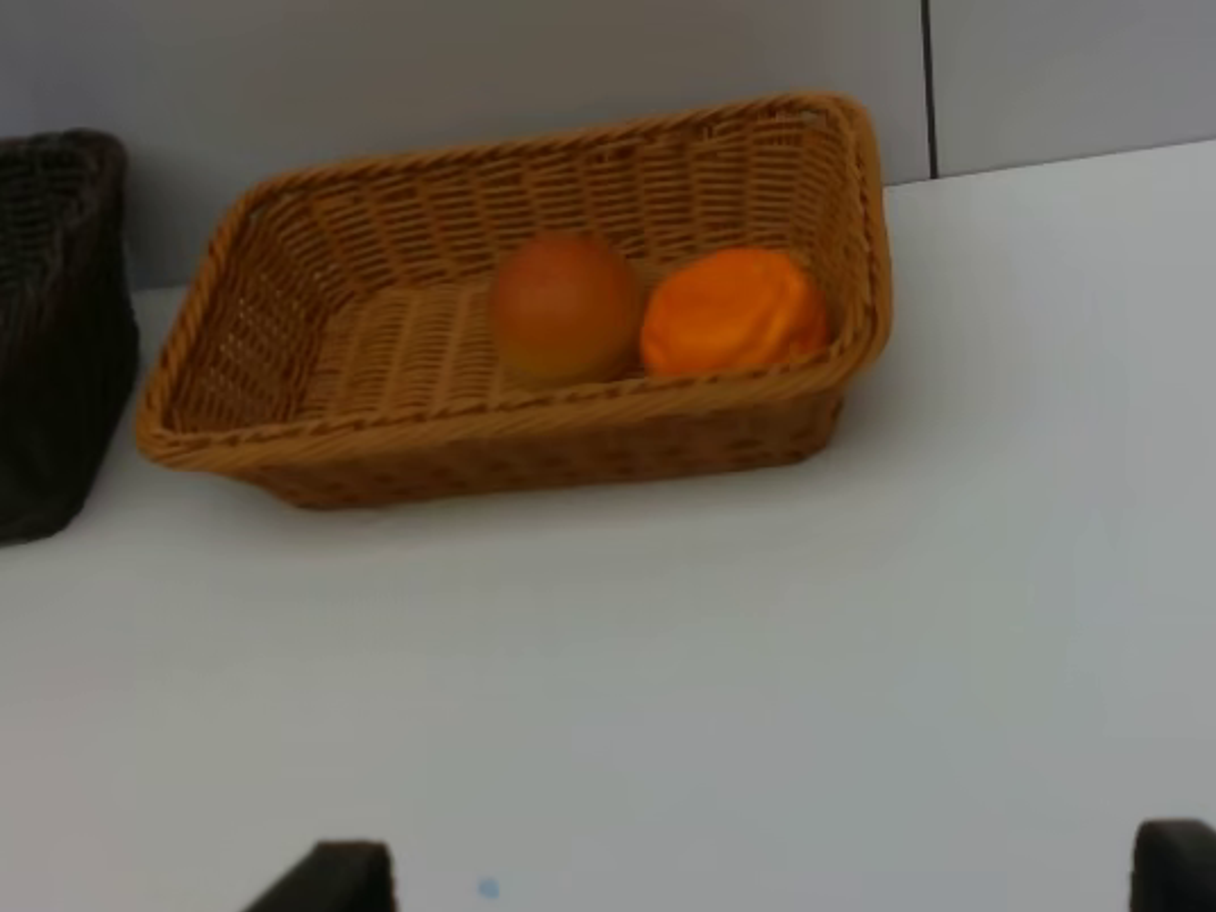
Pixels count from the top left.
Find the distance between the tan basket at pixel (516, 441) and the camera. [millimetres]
510 millimetres
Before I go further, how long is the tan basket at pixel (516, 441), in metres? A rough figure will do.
0.29 metres
